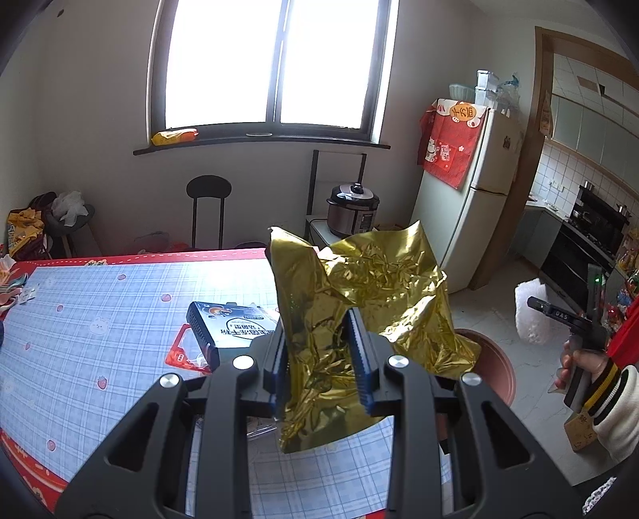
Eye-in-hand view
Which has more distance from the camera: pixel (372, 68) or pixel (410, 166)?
pixel (410, 166)
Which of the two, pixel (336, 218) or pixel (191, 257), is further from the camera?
pixel (336, 218)
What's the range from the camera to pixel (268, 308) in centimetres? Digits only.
50
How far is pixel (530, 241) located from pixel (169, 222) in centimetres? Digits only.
371
